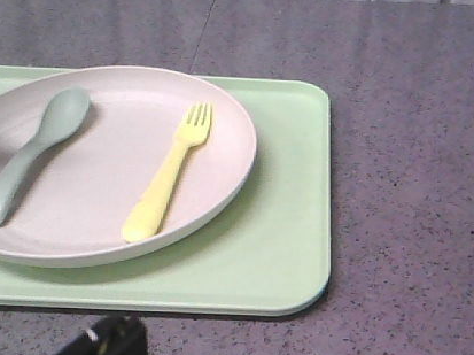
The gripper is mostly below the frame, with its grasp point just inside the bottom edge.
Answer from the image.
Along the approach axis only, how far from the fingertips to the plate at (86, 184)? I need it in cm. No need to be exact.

Looks like 29 centimetres.

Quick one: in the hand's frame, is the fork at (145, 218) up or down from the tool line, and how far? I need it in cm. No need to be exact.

For the arm to point straight at the fork at (145, 218), its up/down shift in the gripper's own frame is 8 centimetres down.

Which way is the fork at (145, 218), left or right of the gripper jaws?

Left for the fork at (145, 218).

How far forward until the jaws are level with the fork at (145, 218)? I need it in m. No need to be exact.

I'd say 0.25 metres.

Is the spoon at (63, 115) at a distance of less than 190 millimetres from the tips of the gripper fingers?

No

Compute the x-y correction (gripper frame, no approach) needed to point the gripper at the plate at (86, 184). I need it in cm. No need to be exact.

Move 16 centimetres to the left and 7 centimetres down.

